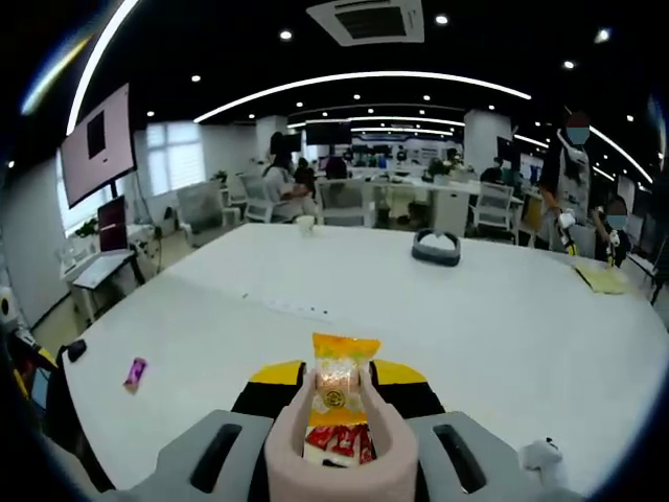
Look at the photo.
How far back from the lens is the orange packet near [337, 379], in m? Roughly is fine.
0.12 m
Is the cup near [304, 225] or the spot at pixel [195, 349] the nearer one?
The spot at pixel [195, 349]
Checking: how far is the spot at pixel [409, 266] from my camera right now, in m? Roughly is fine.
0.67 m
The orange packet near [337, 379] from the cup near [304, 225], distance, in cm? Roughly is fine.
82 cm
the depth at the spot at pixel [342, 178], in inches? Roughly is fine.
75 in
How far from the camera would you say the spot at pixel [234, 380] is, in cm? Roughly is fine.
32 cm
